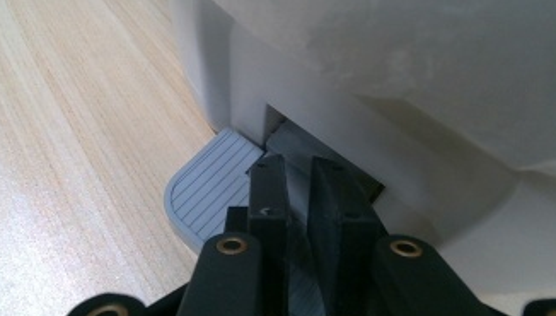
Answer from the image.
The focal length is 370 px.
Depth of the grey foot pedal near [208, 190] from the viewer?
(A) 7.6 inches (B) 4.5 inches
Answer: (B) 4.5 inches
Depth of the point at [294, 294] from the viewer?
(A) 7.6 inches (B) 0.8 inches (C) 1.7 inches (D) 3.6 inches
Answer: (D) 3.6 inches
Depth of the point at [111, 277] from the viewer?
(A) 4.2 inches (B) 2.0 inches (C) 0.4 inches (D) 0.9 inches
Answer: (A) 4.2 inches
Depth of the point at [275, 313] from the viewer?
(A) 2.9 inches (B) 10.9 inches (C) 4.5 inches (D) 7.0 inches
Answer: (A) 2.9 inches
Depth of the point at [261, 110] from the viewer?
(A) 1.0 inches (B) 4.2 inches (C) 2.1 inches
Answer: (B) 4.2 inches
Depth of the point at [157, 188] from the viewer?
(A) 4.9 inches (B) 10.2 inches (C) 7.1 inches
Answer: (A) 4.9 inches
